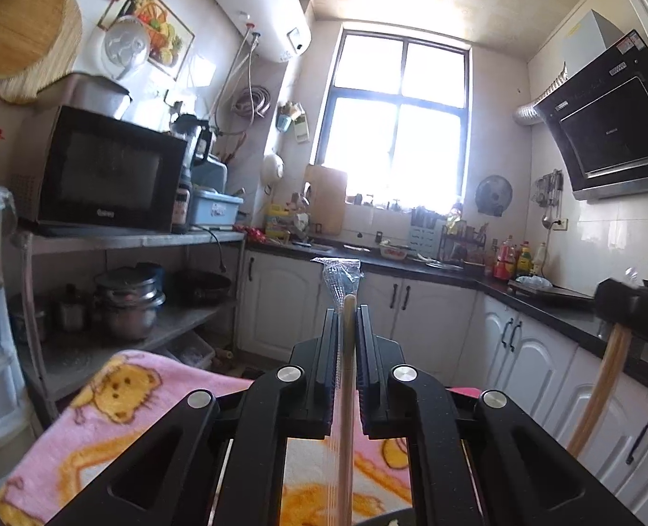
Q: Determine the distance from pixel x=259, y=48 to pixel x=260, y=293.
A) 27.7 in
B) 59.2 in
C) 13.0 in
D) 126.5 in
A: B
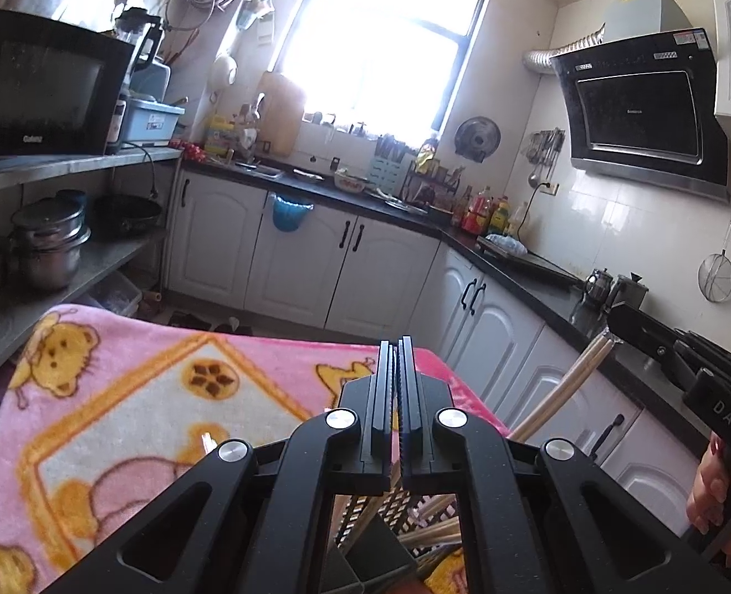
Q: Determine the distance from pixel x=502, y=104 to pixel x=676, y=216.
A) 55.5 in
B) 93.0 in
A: A
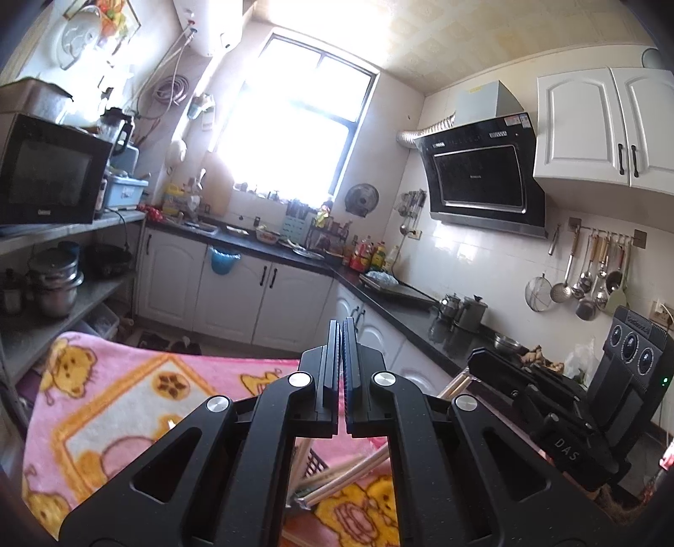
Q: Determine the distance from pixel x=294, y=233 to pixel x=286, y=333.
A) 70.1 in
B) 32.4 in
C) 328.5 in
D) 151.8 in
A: B
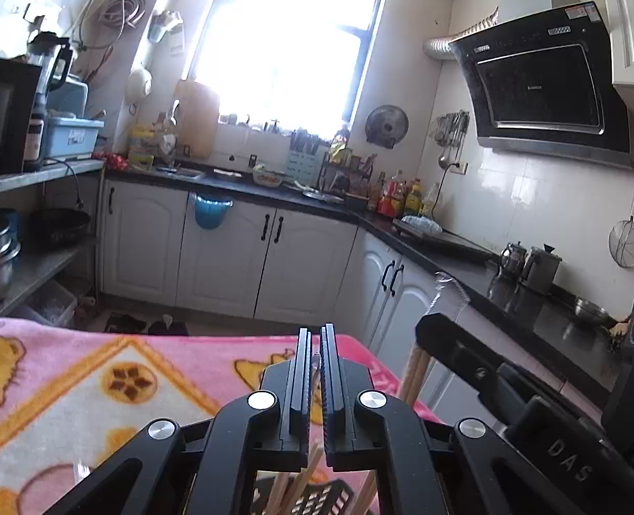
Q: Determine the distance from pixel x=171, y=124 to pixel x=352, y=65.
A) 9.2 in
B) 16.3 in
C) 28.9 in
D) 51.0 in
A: D
